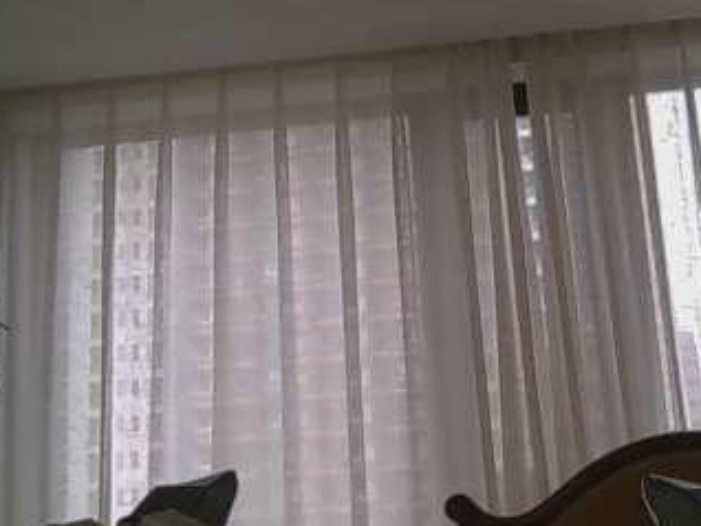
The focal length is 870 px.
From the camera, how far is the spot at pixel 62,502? Approx. 2.62 meters.
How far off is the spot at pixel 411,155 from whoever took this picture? Approx. 2.72 meters.
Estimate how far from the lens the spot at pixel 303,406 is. Approx. 2.57 meters.
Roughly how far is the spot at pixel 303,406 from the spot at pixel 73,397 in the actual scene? Approx. 0.73 meters.
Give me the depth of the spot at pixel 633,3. Approx. 2.37 meters.
